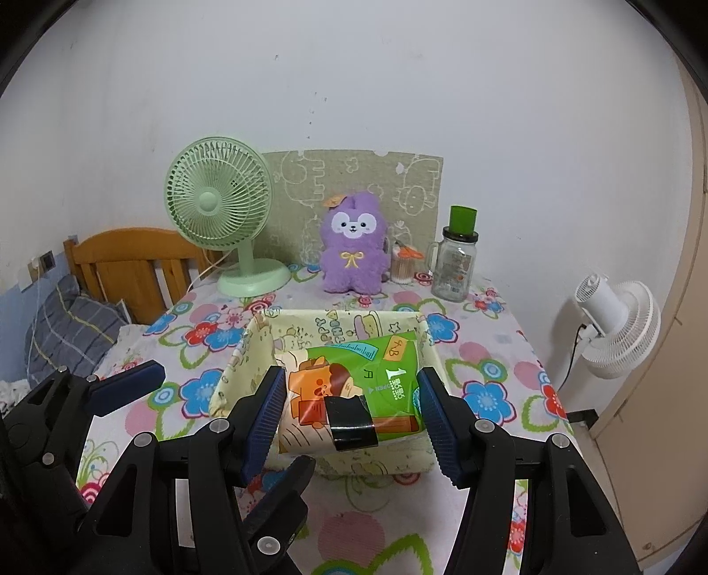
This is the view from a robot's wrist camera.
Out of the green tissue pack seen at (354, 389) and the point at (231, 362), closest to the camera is the green tissue pack seen at (354, 389).
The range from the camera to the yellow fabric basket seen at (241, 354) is 25.1 centimeters.
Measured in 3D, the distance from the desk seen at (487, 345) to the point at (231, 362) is 38.1 centimeters.
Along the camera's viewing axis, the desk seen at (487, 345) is 41.0 centimeters out.
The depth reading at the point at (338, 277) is 53.8 centimeters.
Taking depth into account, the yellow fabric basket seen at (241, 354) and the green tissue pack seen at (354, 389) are 17.4 centimeters apart.
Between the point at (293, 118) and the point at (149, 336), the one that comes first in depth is the point at (149, 336).
